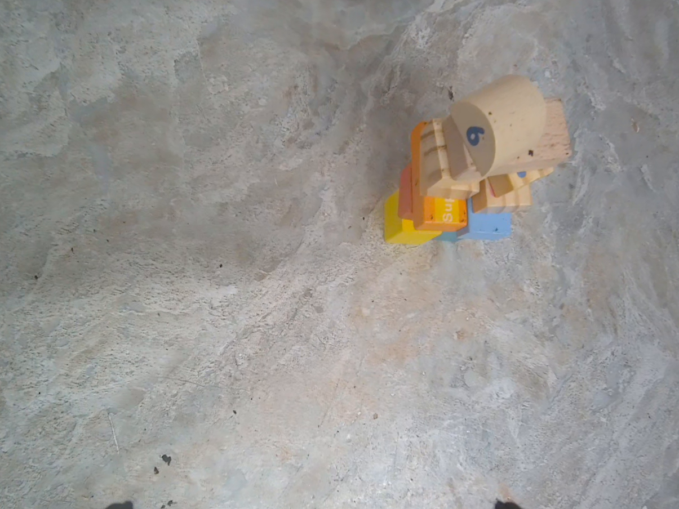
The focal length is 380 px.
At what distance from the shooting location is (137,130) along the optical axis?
252mm

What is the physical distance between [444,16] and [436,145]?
0.177m

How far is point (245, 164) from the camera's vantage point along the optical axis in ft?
0.877

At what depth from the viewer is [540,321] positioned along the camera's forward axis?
0.310 metres

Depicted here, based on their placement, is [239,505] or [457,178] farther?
[239,505]

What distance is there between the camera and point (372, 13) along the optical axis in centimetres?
31.4

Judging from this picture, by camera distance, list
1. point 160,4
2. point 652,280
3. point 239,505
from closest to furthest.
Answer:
point 239,505 → point 160,4 → point 652,280

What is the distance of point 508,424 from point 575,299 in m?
0.113

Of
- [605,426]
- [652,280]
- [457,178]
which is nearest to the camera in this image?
[457,178]

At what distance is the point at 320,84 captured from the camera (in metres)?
0.293

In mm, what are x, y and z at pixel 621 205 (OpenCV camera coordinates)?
(240, -37, 350)

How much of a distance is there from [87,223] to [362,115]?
0.661 feet

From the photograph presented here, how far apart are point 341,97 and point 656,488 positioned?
15.46 inches

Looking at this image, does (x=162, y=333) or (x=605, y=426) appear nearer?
(x=162, y=333)

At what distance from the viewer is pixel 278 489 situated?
0.235m

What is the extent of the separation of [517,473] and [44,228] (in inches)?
14.49

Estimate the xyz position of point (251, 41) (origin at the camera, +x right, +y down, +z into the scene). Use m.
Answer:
(-0.064, -0.138, 0.283)

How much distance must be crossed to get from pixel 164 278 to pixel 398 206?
159 millimetres

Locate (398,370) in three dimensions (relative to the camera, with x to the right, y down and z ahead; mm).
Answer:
(42, 80, 272)

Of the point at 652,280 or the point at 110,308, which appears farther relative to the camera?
the point at 652,280

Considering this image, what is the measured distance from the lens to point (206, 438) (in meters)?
0.229

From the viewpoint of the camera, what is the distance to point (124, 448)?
215 mm

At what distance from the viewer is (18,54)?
240mm
